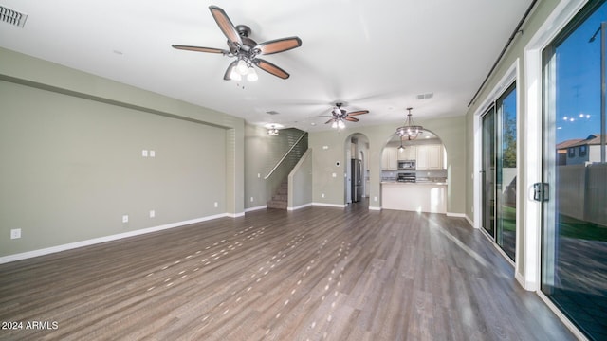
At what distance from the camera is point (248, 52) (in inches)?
99.8

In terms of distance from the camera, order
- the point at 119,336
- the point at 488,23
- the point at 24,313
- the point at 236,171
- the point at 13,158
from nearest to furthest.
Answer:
the point at 119,336
the point at 24,313
the point at 488,23
the point at 13,158
the point at 236,171

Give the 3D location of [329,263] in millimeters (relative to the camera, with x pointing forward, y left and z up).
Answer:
(3053, -376, -1345)

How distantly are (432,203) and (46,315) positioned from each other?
8178 mm

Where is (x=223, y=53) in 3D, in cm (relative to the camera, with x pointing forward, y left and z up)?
(257, 97, 142)

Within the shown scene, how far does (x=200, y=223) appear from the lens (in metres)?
5.62

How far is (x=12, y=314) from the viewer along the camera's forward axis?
197 cm

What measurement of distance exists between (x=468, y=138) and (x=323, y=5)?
227 inches

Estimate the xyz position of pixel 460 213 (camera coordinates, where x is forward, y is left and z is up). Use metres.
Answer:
(6.27, -4.64, -1.28)

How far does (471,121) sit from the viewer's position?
17.3ft

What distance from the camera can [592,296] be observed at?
1.67 metres

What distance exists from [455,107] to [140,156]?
7663 mm

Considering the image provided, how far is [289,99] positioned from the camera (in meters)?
4.97

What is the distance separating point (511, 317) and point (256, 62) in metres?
3.73

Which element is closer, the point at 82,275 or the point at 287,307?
the point at 287,307

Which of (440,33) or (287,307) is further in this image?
(440,33)

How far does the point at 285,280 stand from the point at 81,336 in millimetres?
1780

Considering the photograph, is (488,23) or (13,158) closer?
(488,23)

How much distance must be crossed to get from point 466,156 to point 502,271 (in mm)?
4280

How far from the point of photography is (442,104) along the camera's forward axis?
17.3ft

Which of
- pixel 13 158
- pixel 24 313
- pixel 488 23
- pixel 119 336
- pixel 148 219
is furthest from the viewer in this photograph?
pixel 148 219

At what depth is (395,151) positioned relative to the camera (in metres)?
9.45

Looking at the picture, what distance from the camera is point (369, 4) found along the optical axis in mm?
2145
